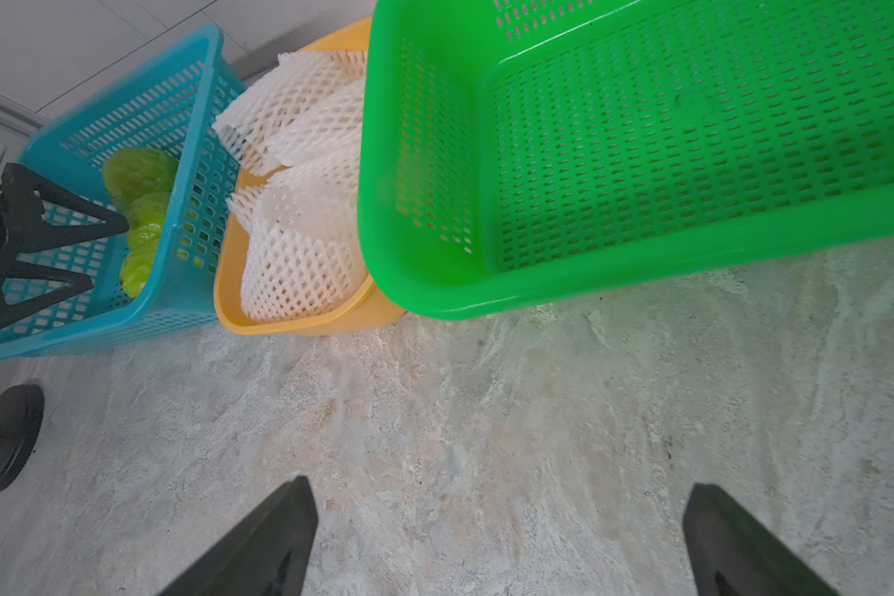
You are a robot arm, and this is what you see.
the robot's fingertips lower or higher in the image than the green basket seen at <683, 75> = lower
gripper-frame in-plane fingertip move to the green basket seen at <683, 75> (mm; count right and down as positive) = +125, -72
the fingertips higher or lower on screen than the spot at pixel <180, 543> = higher
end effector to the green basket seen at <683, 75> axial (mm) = 244
